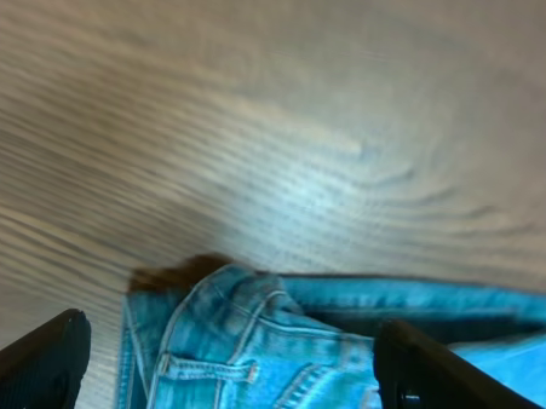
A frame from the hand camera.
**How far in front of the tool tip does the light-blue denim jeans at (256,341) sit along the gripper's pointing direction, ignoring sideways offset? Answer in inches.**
around 3 inches

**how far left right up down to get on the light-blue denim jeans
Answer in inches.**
0 inches to the right; 3 inches down

